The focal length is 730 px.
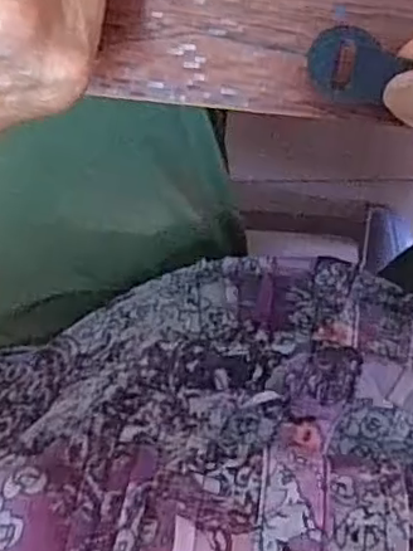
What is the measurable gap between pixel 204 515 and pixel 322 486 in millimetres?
39

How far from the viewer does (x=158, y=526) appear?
229mm

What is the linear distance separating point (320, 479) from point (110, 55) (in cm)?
16.5

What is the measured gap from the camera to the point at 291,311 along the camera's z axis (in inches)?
13.52

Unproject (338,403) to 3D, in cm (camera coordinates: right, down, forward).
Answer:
(5.1, 4.8, 28.3)

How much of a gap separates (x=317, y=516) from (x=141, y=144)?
0.742 feet

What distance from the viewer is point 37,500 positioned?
0.766 feet

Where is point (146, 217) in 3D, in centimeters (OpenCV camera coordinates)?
(-3.1, -3.2, 39.8)

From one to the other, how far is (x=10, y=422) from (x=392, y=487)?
173 mm

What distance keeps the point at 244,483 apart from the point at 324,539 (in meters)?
0.029

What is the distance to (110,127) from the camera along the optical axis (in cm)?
39.0

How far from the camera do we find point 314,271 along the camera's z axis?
37.6 centimetres

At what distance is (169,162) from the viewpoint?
399 millimetres

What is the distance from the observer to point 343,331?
1.110 ft

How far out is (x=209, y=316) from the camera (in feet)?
1.117

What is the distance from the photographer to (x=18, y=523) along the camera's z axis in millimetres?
232

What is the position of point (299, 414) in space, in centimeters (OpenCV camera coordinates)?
(3.6, 5.2, 28.3)
